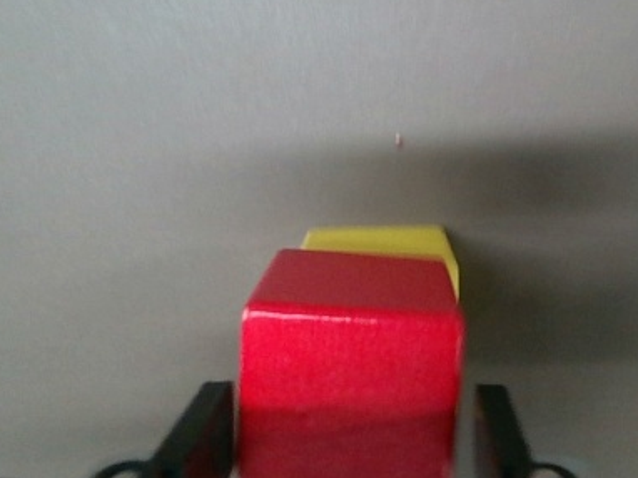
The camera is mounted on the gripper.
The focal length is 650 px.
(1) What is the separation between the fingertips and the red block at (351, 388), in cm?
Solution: 2.1 cm
